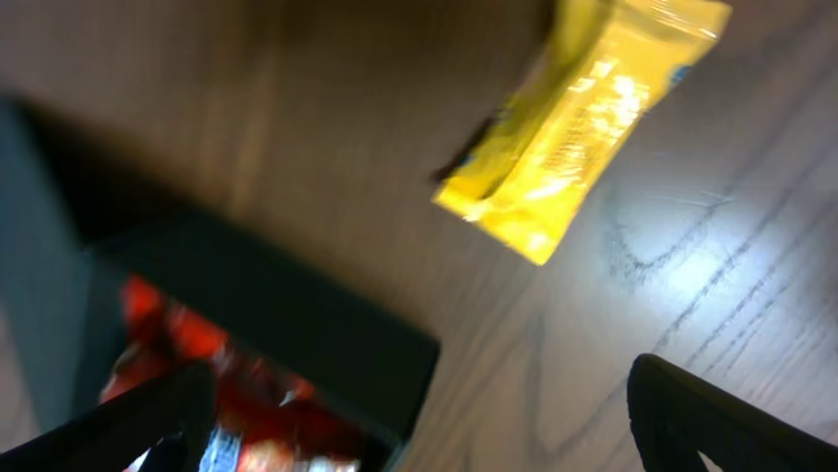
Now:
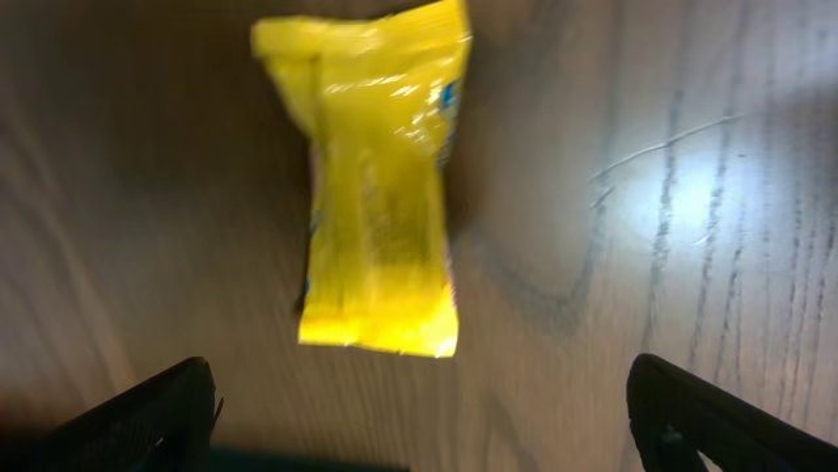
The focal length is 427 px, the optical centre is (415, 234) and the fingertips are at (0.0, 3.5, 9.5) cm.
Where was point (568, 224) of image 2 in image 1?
[682, 211]
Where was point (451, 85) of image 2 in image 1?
[685, 68]
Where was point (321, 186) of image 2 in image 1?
[531, 91]
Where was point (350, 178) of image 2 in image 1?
[576, 95]
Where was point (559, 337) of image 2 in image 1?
[621, 290]
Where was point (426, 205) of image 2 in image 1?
[611, 142]
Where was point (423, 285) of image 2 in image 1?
[562, 200]
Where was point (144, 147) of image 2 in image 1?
out of view
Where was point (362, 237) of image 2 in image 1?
[544, 143]
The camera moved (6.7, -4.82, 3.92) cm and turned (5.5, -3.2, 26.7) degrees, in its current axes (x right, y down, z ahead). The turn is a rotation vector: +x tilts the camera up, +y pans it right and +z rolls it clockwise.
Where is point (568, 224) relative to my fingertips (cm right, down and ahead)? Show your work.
Same point in image 1: (682, 211)
Lens distortion: small
Without the rotation = (682, 211) rotated by (-5.5, 3.2, -26.7) degrees = (681, 125)
Shift in x = 681 - 568 = 113 px
Pixels from centre = 681 - 415 = 266 px
Depth = (focal length * move right - pixels from centre * move ahead) / shift = (427 * 6.7 - 266 * 3.92) / 113 = (2860.9 - 1042.72) / 113 = 1818.18 / 113 = 16.1 cm
Right of the camera = (x - centre x) * depth / focal length = (568 - 415) * 16.1 / 427 = 5.8 cm
Down from the camera = (y - centre y) * depth / focal length = (224 - 234) * 16.1 / 427 = -0.4 cm
From the fingertips = (right, down, depth) - fingertips = (5.8, -0.4, 16.1) - (0.0, 3.5, 9.5) = (5.8, -3.9, 6.6) cm
If I closed now, would that point be between the fingertips? no
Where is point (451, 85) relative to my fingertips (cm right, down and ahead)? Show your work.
Same point in image 1: (685, 68)
Lens distortion: small
Without the rotation = (685, 68) rotated by (-5.5, 3.2, -26.7) degrees = (611, 2)
Shift in x = 611 - 451 = 160 px
Pixels from centre = 611 - 415 = 196 px
Depth = (focal length * move right - pixels from centre * move ahead) / shift = (427 * 6.7 - 196 * 3.92) / 160 = (2860.9 - 768.32) / 160 = 2092.58 / 160 = 13.1 cm
Right of the camera = (x - centre x) * depth / focal length = (451 - 415) * 13.1 / 427 = 1.1 cm
Down from the camera = (y - centre y) * depth / focal length = (85 - 234) * 13.1 / 427 = -4.6 cm
From the fingertips = (right, down, depth) - fingertips = (1.1, -4.6, 13.1) - (0.0, 3.5, 9.5) = (1.1, -8.1, 3.6) cm
If I closed now, would that point be between the fingertips? no
